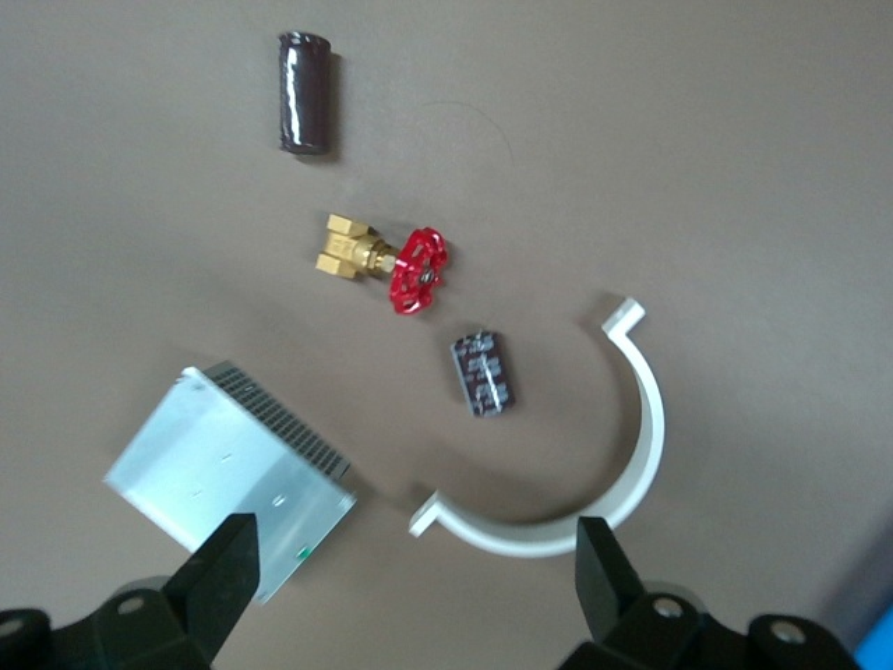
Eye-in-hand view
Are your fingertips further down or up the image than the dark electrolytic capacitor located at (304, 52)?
down
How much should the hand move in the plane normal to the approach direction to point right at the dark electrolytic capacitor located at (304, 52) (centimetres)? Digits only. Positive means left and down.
(+7.1, -20.9)
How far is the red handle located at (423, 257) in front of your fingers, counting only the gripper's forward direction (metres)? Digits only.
0.144
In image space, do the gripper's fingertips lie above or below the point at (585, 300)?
below
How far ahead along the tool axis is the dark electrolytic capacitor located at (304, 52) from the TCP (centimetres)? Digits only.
15.1
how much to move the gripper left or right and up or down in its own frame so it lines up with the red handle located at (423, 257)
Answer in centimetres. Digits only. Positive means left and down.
(+0.5, -9.6)
